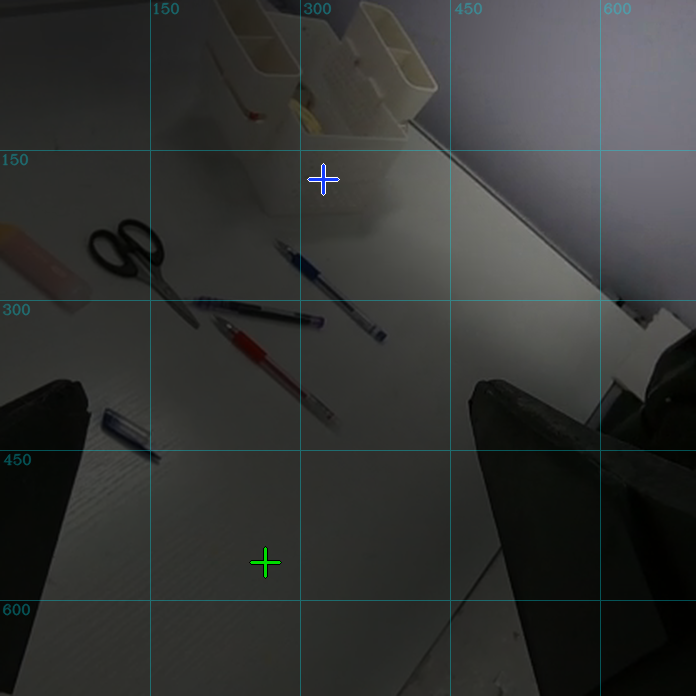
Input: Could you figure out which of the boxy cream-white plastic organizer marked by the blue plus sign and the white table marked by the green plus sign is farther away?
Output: The boxy cream-white plastic organizer
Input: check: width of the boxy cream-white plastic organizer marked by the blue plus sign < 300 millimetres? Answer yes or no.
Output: Yes
